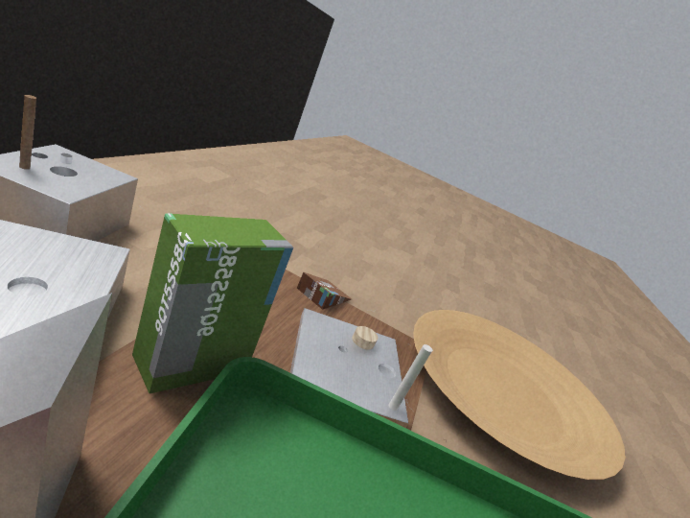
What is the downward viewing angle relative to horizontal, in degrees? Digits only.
23
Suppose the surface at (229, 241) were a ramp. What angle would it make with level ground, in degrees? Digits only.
2
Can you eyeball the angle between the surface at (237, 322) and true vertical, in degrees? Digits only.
0
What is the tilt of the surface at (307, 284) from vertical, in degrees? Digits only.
1
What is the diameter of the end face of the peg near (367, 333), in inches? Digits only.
0.9
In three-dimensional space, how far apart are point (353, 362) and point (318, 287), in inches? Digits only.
4.0
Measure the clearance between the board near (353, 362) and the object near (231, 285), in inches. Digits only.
1.3
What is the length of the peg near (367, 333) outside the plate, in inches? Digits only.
0.4
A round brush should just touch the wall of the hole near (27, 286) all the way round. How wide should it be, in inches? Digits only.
0.8
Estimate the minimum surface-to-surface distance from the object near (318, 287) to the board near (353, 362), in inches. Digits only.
0.9
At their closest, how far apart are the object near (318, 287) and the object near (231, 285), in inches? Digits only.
4.9
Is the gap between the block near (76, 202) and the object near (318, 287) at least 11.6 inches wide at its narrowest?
no
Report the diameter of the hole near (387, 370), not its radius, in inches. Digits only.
0.7
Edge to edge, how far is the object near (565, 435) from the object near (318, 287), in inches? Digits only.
3.1
